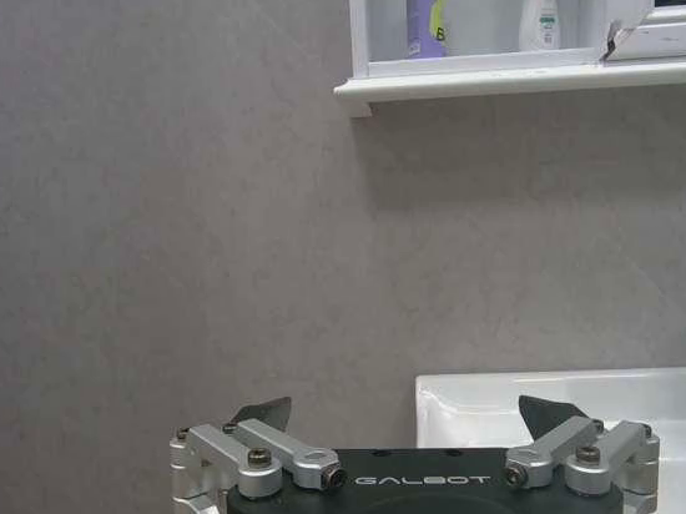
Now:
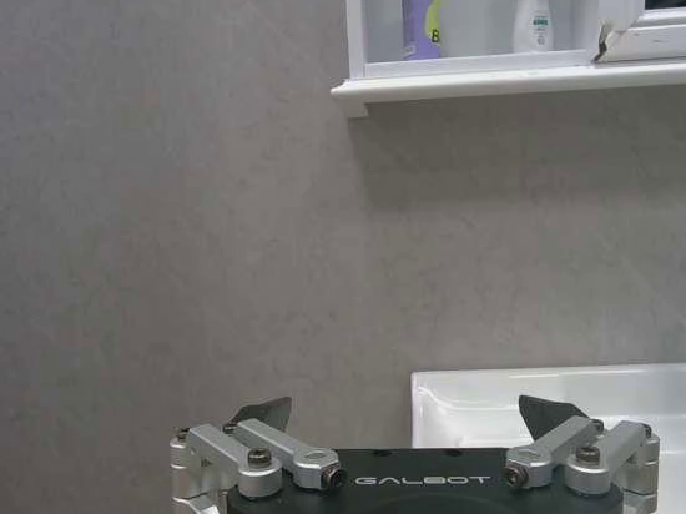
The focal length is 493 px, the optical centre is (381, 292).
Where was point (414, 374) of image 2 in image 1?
[419, 378]
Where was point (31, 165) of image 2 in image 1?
[32, 165]
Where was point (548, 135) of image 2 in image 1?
[554, 135]
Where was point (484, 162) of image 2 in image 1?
[489, 163]
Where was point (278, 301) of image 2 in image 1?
[280, 303]
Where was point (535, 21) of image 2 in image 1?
[542, 19]
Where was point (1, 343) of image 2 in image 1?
[1, 345]
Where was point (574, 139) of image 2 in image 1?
[581, 139]
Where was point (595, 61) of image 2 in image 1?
[603, 60]
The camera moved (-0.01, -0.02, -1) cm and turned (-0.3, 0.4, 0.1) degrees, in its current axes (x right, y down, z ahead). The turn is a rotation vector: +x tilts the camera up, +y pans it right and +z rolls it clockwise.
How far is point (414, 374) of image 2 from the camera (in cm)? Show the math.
Same point in image 1: (419, 378)
Lens distortion: small
With the camera's turn undone = (419, 378) rotated by (0.3, -0.4, -0.1) degrees = (416, 375)
Shift in x = 416 - 414 = 2 px, too small to triangulate
Depth by eye ≈ 71.9 cm
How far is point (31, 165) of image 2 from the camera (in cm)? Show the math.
Same point in image 1: (32, 165)
Lens distortion: small
With the camera's turn undone = (32, 165) rotated by (0.3, -0.4, -0.1) degrees = (26, 162)
Shift in x = 26 - 31 = -5 px, too small to triangulate
Depth by eye ≈ 71.4 cm
